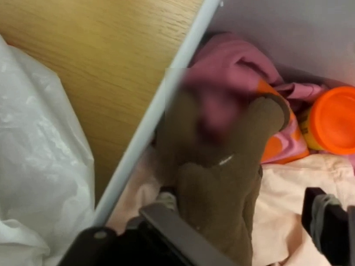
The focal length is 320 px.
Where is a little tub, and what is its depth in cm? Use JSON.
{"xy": [344, 120], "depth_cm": 24.3}
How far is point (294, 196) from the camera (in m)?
0.255
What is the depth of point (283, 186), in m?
0.256
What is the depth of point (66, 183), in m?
0.218
